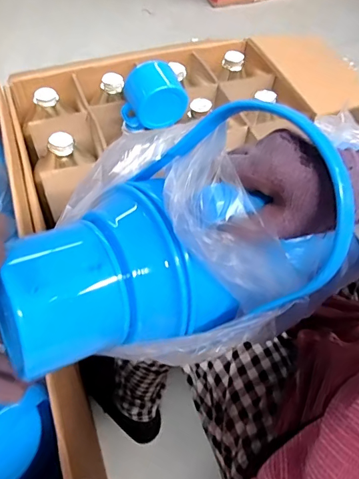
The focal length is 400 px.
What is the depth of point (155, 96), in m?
0.743
